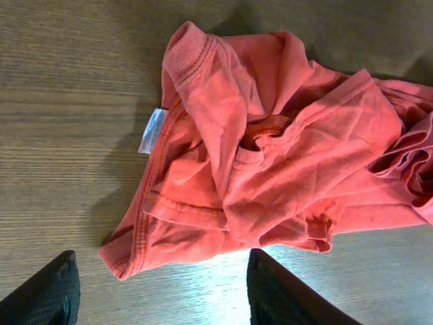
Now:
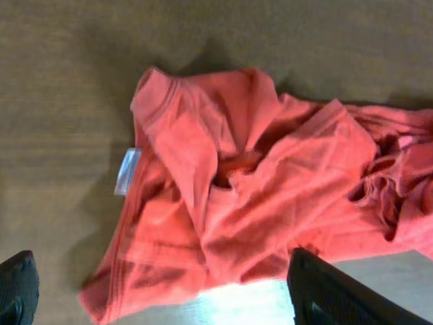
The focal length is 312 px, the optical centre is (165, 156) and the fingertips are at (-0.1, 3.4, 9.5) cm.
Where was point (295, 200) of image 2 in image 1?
[317, 167]
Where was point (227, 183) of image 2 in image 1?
[253, 144]
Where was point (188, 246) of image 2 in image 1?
[210, 206]
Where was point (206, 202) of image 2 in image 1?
[231, 163]
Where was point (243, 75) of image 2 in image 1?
[274, 38]
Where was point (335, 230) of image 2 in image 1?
[349, 202]
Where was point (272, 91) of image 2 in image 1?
[303, 55]
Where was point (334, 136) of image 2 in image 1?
[359, 105]
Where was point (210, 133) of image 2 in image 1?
[241, 93]
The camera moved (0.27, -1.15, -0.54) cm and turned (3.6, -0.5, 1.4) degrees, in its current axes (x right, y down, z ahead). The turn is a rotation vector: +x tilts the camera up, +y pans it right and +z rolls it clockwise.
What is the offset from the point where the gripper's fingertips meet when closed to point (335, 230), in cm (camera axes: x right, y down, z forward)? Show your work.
Match in image 1: (349, 202)
Lens distortion: too large to triangulate
Depth by eye ≈ 29.6 cm
Right of the camera ≈ 16.4 cm
Down from the camera ≈ 7.1 cm
From the fingertips = (right, down, depth) − fingertips = (16.4, 7.1, 29.6) − (-0.1, 3.4, 9.5) = (16.5, 3.7, 20.1) cm
Between the fingers? no
